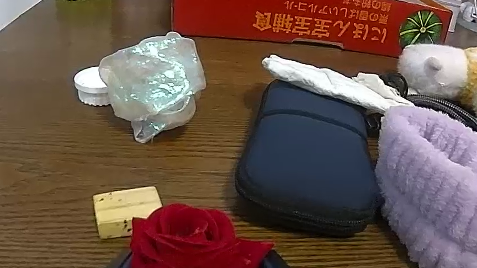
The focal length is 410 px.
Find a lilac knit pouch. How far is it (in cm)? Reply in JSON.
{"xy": [464, 213], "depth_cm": 14.7}
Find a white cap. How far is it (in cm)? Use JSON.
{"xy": [83, 78], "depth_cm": 29.0}
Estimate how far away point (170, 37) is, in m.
0.24
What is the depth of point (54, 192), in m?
0.21
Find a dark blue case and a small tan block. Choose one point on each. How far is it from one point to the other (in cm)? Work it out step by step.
Dark blue case: at (304, 172), depth: about 19.1 cm
Small tan block: at (114, 208), depth: about 18.5 cm
Difference in the image plane: about 9.0 cm
Depth difference = 19.1 - 18.5 = 0.6 cm
Straight-line distance = sqrt(difference in the image plane^2 + depth difference^2) = sqrt(9.0^2 + 0.6^2) = 9.0 cm
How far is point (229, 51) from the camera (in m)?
0.40
